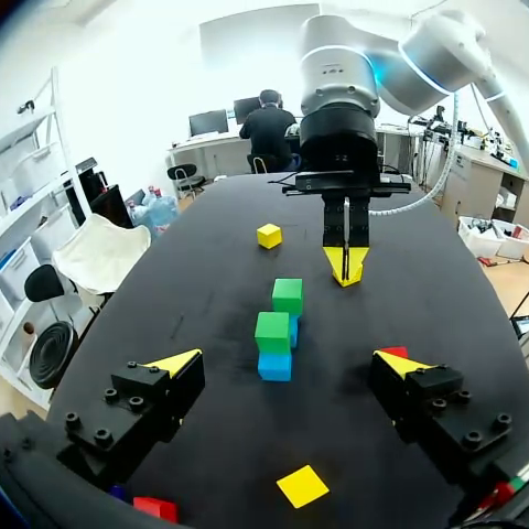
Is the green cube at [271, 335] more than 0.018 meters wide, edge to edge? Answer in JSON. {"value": true}
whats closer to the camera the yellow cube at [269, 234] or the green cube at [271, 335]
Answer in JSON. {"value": "green cube"}
